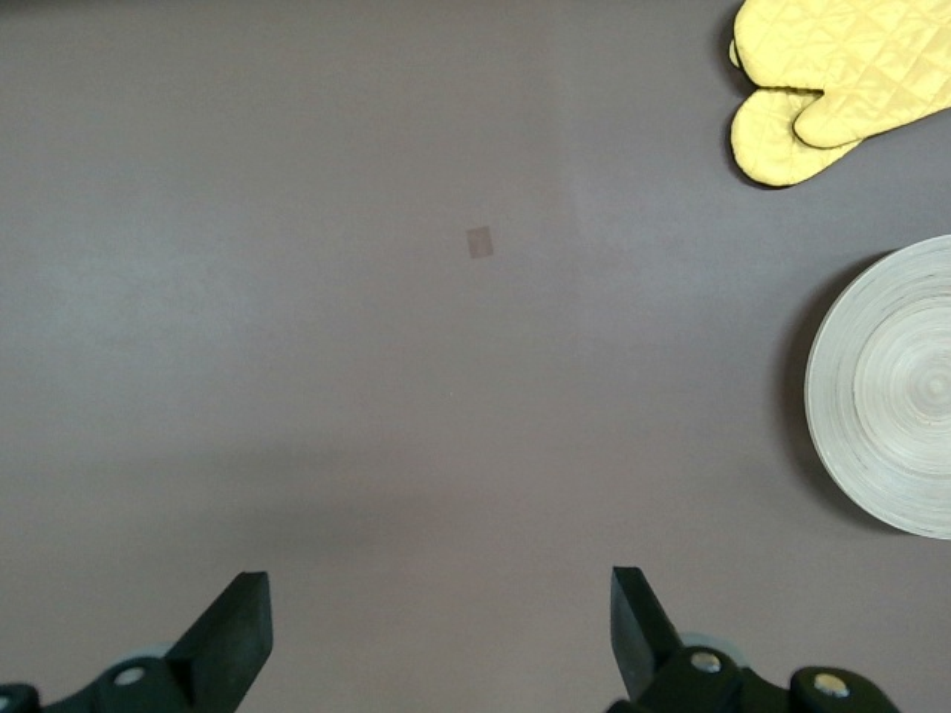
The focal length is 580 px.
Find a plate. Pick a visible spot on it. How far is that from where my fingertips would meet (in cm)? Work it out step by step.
Where the fingertips would meet: at (443, 580), depth ≈ 16.4 cm
Plate: at (880, 357), depth ≈ 57.2 cm
Ahead = object depth - fingertip depth = 57.2 - 16.4 = 40.8 cm
Right of the fingertips ≈ 41.1 cm
Down from the fingertips ≈ -6.8 cm
Distance = √(ahead² + right² + down²) = √(40.8² + 41.1² + (-6.8)²) = 58.3 cm
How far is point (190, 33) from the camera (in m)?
0.582
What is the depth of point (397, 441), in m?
0.600
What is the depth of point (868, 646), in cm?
60.8
